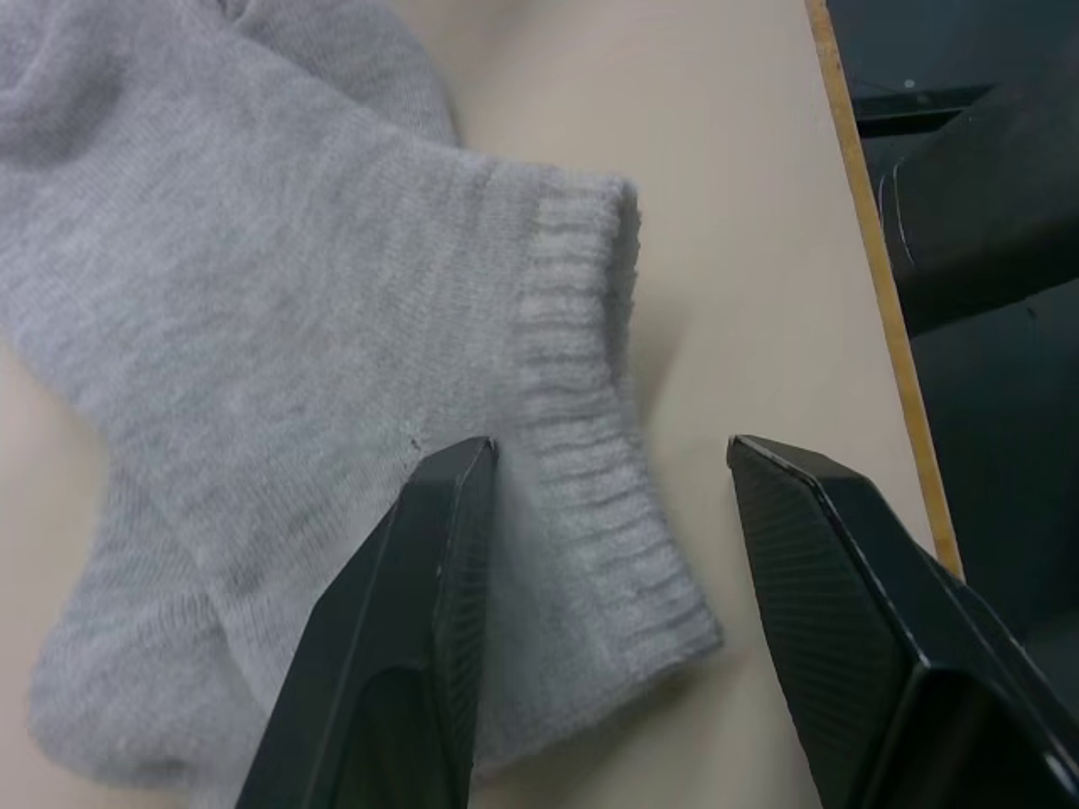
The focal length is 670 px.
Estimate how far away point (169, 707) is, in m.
0.087
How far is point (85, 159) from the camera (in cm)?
13.1
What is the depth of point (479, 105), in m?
0.150
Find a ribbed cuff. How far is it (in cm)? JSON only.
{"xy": [582, 437], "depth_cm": 9.3}
